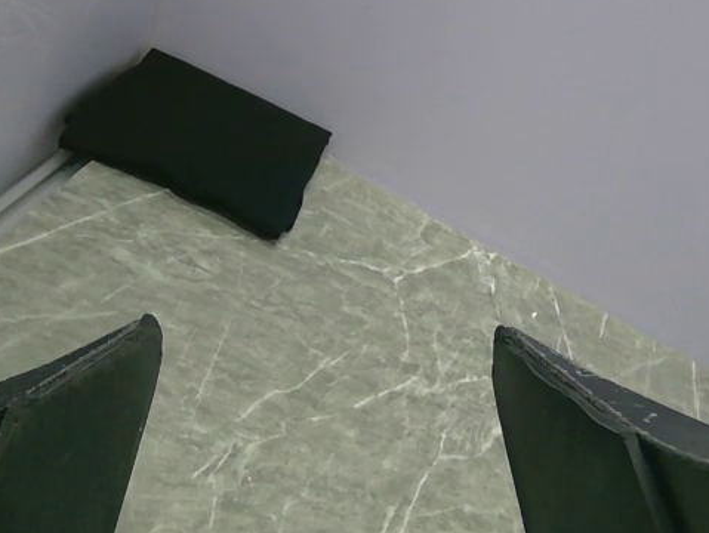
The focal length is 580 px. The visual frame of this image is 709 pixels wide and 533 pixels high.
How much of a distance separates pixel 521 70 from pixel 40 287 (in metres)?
0.521

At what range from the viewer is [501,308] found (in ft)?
2.223

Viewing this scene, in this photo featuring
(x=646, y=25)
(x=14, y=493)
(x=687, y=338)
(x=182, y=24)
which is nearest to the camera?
(x=14, y=493)

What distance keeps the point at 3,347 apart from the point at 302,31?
0.460 m

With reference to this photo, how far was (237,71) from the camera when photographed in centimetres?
70.0

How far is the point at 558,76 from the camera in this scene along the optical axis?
0.632 m

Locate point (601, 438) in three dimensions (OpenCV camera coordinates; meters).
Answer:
(0.036, 0.025, 0.085)

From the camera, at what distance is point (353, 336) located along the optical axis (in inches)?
21.12

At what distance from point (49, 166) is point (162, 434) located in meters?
0.291

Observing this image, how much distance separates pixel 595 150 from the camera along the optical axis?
26.38 inches

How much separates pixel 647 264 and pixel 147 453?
63.9 centimetres

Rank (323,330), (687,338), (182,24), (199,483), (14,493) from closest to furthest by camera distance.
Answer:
(14,493)
(199,483)
(323,330)
(182,24)
(687,338)

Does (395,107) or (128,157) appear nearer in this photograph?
(128,157)

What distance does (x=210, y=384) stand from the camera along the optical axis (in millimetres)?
433

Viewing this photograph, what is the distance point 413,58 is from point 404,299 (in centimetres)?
27.3

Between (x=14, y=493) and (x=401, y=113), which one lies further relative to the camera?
(x=401, y=113)

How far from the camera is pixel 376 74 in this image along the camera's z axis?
0.670 m

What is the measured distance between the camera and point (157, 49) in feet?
2.291

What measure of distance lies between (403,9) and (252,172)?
24.1 cm

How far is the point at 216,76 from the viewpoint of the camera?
69.8 cm

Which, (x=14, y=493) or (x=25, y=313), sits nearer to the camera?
(x=14, y=493)

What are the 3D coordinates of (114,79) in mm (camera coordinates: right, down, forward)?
(-261, -204, 625)

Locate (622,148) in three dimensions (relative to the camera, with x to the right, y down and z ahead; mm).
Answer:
(306, -135, 663)
